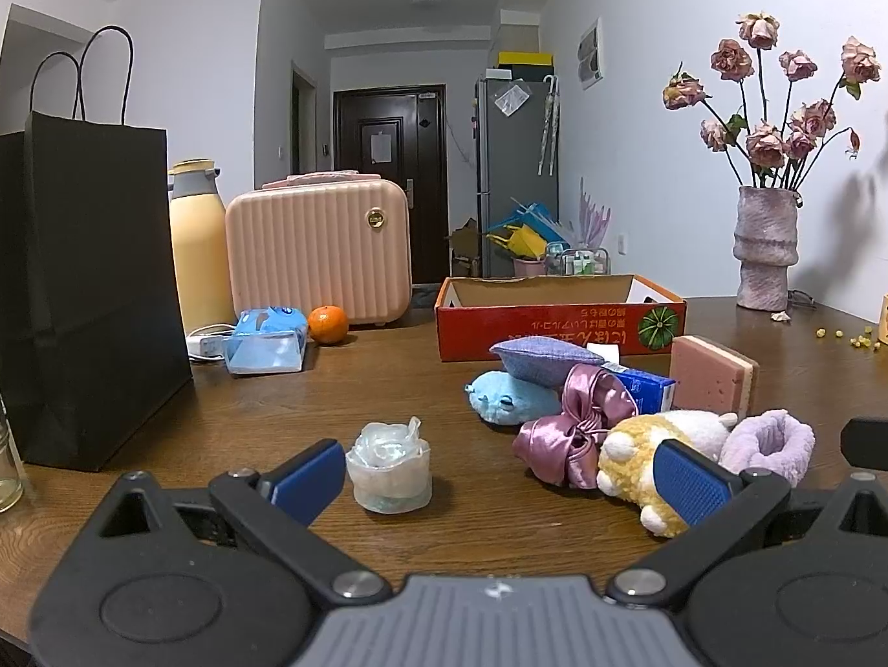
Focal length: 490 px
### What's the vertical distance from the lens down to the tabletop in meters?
0.210 m

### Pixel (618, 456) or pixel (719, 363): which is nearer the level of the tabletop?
pixel (618, 456)

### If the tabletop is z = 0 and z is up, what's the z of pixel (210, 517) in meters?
0.151 m

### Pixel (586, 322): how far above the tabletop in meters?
0.047 m

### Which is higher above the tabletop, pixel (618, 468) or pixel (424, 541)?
pixel (618, 468)

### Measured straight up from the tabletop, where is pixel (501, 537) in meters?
0.000 m

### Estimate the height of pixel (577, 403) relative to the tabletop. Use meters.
0.050 m

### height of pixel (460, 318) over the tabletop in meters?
0.057 m

